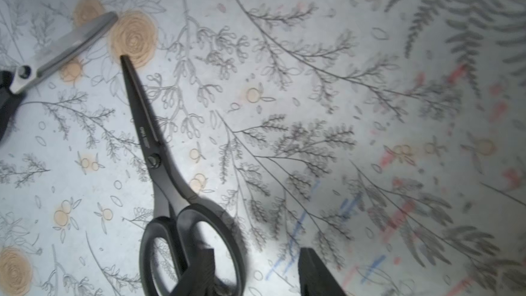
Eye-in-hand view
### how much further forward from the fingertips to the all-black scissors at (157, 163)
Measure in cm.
5.3cm

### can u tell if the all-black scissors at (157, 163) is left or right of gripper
left

